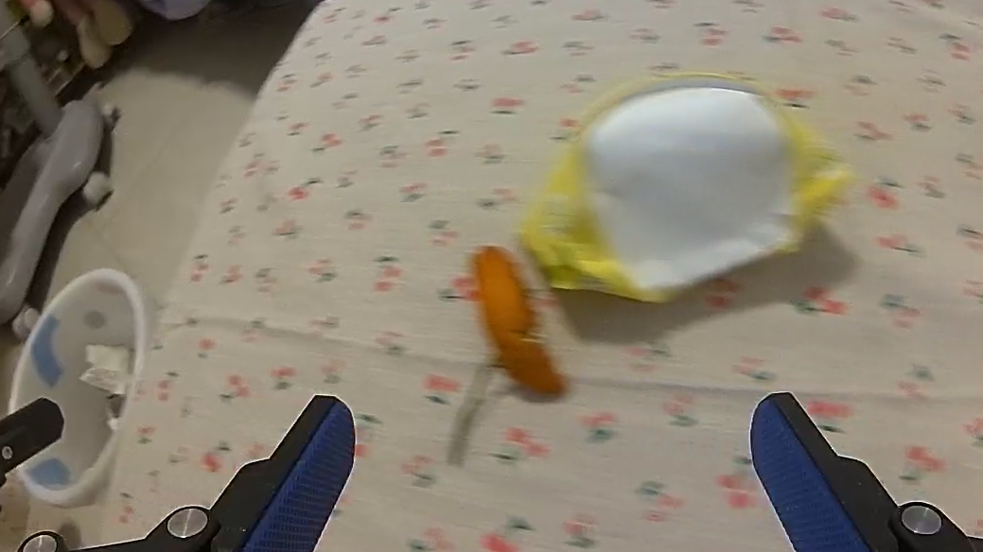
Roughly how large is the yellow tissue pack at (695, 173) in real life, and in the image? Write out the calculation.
Real size ≈ 11.3 cm
Edges: (524, 241), (810, 128)
Size in pixels = √((810 - 524)² + (241 - 128)²) = 308 px
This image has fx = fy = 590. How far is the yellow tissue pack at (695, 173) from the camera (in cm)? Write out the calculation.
Distance from the camera = focal length × real size / size in pixels = 590 × 11.3 / 308 = 21.6 cm
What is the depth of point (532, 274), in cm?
25.2
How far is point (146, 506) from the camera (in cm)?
23.4
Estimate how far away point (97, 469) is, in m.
0.27
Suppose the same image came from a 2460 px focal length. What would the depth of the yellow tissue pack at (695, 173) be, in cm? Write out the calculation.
Distance from the camera = focal length × real size / size in pixels = 2460 × 11.3 / 308 = 90.3 cm
